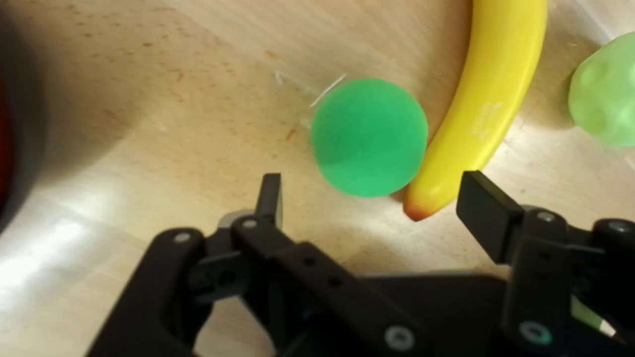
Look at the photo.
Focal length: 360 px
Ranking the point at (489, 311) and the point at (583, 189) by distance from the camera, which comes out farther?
Depth comparison of the point at (489, 311) and the point at (583, 189): the farther is the point at (583, 189).
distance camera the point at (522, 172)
The image puts the point at (522, 172) at a depth of 24.5 centimeters.
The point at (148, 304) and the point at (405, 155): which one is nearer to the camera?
Depth-wise, of the point at (148, 304) and the point at (405, 155), the nearer is the point at (148, 304).
